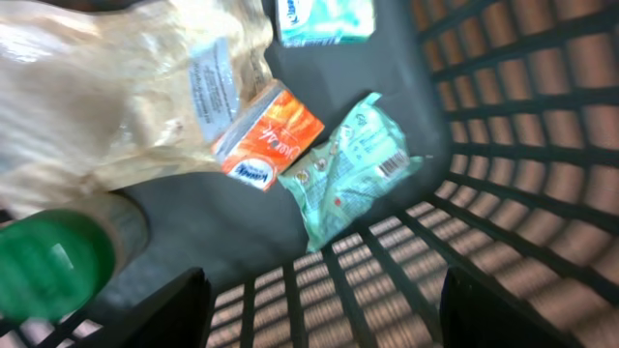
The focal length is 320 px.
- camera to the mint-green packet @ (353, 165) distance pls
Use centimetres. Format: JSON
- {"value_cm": 26.2}
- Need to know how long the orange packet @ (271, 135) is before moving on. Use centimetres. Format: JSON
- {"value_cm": 7.6}
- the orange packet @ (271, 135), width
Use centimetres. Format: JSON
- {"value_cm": 5.2}
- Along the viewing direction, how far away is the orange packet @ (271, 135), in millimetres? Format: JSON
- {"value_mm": 233}
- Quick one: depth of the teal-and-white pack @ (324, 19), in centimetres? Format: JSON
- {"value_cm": 24.2}
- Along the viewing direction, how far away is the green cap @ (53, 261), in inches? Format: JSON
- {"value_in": 7.5}
